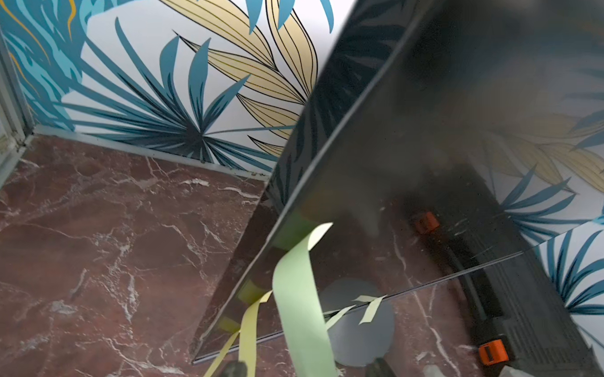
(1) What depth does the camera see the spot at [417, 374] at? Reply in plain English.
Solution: The spot at [417, 374] lies at roughly 54.7 cm from the camera.
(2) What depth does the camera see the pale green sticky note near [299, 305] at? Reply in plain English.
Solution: The depth at the pale green sticky note near [299, 305] is 9.0 cm.
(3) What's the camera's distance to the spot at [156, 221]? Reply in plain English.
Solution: The distance from the camera to the spot at [156, 221] is 53.8 cm.
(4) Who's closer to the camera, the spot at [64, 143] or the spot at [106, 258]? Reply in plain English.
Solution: Between the spot at [64, 143] and the spot at [106, 258], the one that comes first in depth is the spot at [106, 258].
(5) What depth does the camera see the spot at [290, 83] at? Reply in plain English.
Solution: The depth of the spot at [290, 83] is 56.1 cm.
